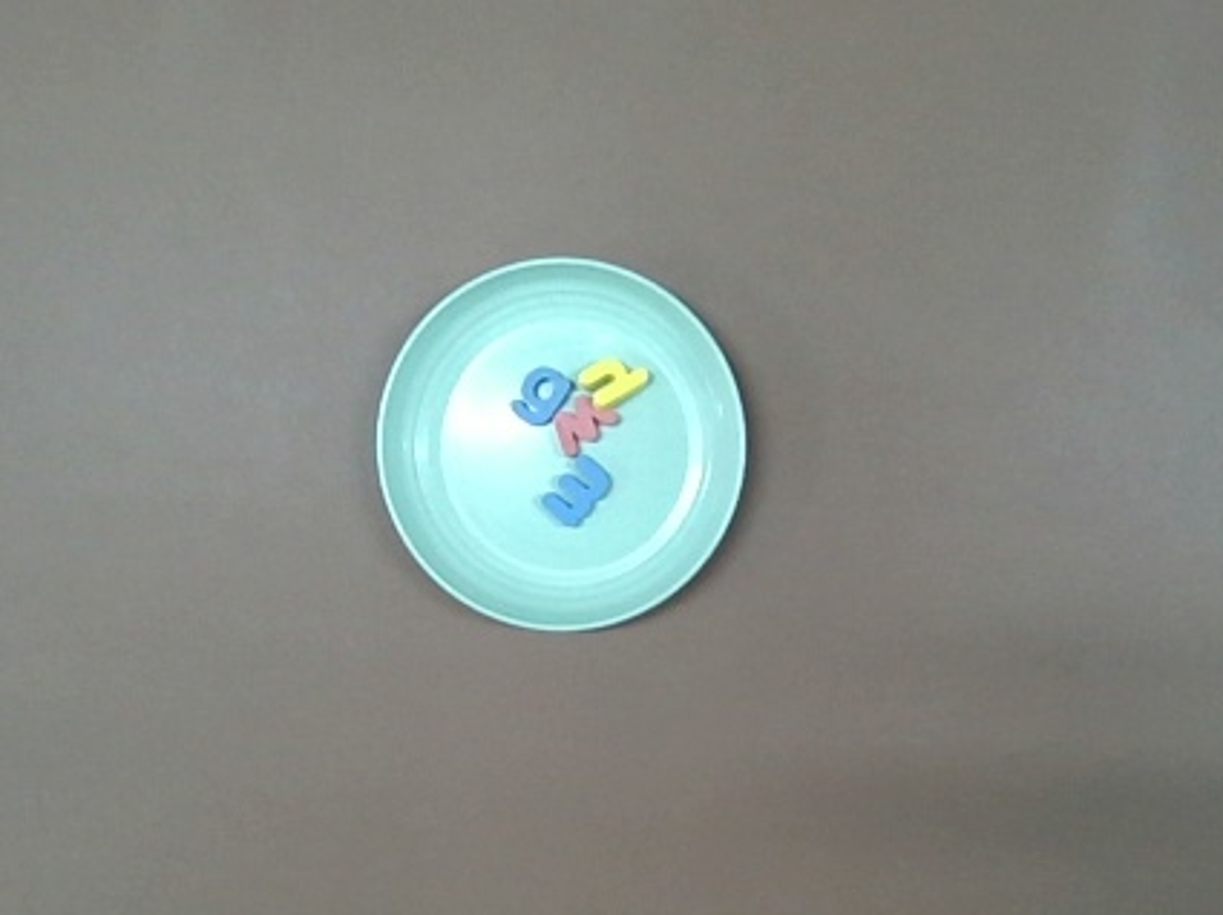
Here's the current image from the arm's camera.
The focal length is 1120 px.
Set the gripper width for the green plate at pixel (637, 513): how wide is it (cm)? roughly 19.9 cm
